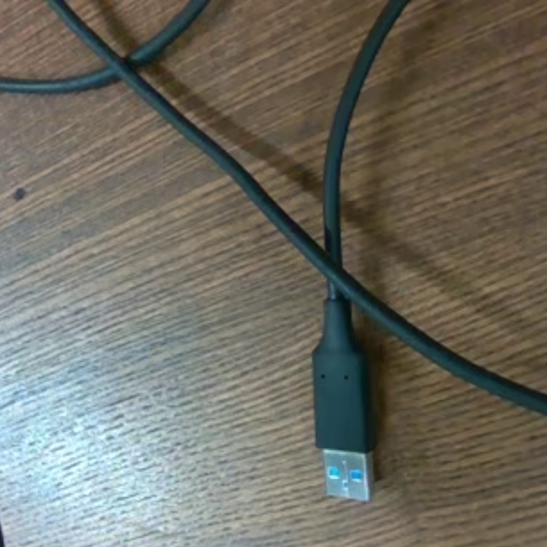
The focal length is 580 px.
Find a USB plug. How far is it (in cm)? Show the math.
Position in the image: (341, 386)
Endpoints: (338, 299), (349, 498)
Span in pixels = sqrt((349 - 338)**2 + (498 - 299)**2) = 199 px
Actual span ~ 4.9 cm
Depth = focal length * actual span / span in pixels = 580 * 4.9 / 199 = 14.3 cm
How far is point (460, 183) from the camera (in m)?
0.14
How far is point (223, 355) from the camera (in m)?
0.16
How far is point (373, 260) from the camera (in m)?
0.15
